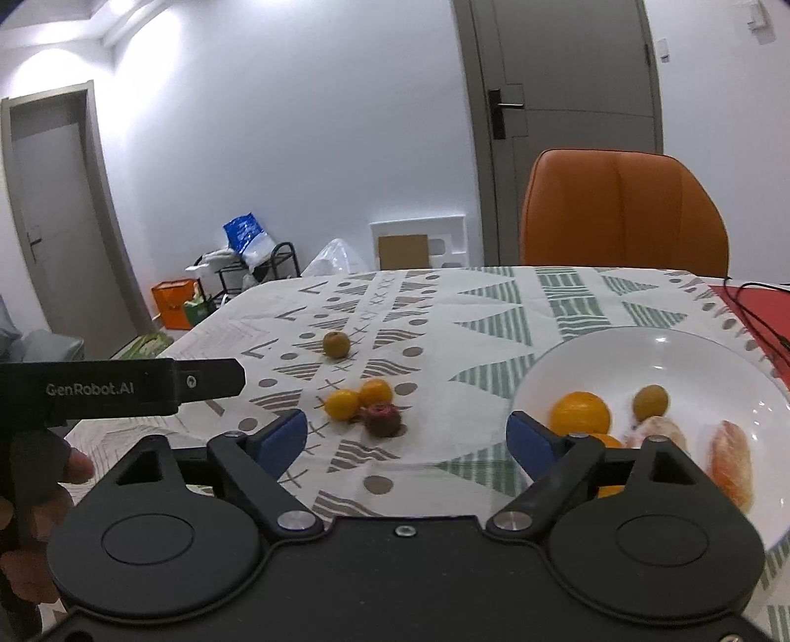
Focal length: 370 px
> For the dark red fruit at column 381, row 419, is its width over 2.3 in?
no
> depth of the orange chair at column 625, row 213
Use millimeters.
~635 mm
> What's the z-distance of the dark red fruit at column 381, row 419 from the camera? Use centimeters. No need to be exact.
~24 cm
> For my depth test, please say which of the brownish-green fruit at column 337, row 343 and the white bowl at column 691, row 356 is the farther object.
the brownish-green fruit
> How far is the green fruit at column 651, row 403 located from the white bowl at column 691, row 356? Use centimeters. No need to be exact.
~7 cm
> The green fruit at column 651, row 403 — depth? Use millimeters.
~197 mm
